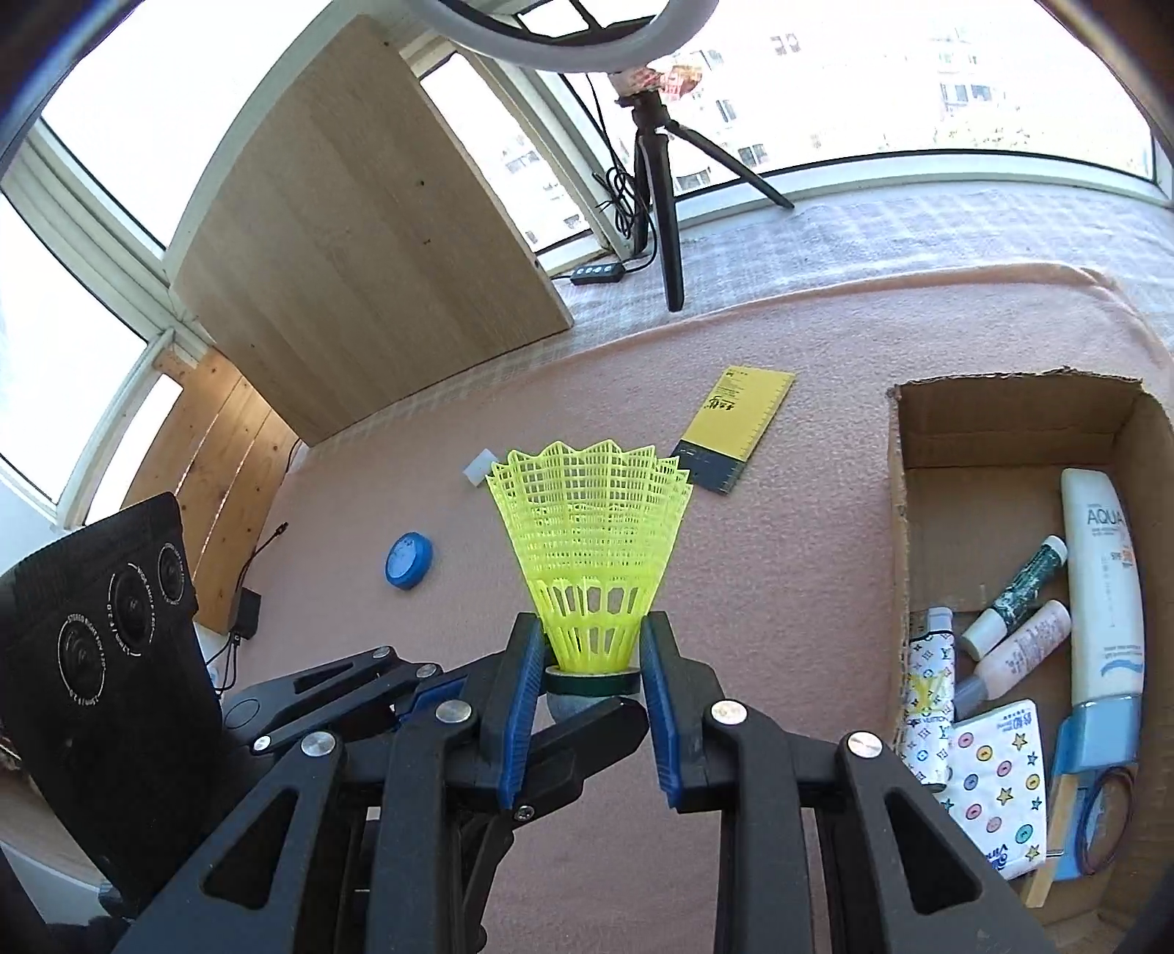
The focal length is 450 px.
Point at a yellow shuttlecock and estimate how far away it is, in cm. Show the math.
Location: (593, 518)
Edges: (524, 577), (681, 516)
Size in the image = √((681 − 524)² + (577 − 516)²) = 168 px
True size ≈ 4.9 cm
Depth = focal length × true size / size in the image = 450 × 4.9 / 168 = 13.1 cm
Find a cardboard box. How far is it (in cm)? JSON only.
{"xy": [955, 494], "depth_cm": 17.6}
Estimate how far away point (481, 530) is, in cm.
34.7
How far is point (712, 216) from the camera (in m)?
0.41
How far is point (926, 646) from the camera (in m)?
0.14
